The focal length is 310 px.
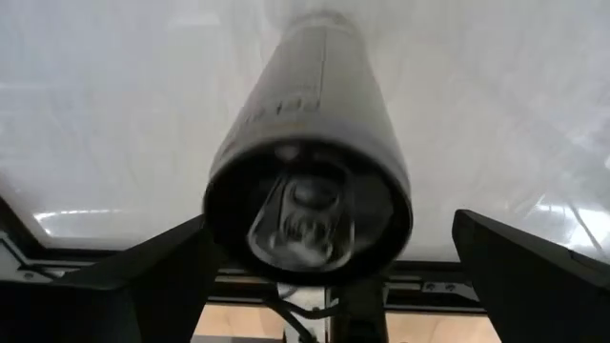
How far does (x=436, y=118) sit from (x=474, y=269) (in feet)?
0.50

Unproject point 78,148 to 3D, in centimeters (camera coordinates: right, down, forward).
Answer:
(-19.6, -2.3, 26.1)

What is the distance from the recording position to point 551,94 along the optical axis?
207mm

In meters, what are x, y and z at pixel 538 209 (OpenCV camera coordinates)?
(0.200, 0.030, 0.266)

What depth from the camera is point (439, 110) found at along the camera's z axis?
220 millimetres

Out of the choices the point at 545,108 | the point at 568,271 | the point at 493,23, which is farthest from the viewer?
the point at 545,108

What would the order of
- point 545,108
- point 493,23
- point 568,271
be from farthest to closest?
point 545,108 > point 493,23 > point 568,271

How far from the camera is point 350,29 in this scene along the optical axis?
0.626 feet

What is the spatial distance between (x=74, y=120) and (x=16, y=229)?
17.1cm

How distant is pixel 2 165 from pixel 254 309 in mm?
277

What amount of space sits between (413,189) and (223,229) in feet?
0.70

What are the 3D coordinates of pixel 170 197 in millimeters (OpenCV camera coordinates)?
(-129, 21, 288)

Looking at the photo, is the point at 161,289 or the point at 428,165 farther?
the point at 428,165

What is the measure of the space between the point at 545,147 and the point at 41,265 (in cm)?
49.9

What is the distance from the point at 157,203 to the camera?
29.3 centimetres

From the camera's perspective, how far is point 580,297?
0.06m

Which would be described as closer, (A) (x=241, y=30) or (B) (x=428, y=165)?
(A) (x=241, y=30)

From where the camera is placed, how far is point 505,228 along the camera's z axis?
9.1 centimetres

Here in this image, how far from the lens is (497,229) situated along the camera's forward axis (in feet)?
0.29

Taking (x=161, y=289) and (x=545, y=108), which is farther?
(x=545, y=108)

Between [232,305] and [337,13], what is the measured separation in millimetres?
306

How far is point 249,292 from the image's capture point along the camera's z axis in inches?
13.14

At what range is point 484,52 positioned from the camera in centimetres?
19.4
